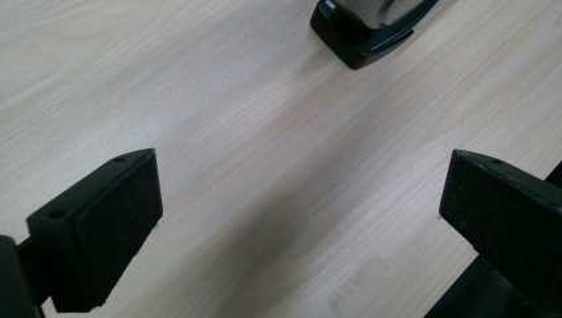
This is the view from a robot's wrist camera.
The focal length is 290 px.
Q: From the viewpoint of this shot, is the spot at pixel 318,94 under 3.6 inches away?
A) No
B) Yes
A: A) No
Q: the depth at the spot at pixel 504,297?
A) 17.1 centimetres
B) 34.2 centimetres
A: A) 17.1 centimetres
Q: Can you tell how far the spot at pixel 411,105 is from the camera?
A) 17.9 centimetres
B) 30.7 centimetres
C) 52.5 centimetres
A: A) 17.9 centimetres
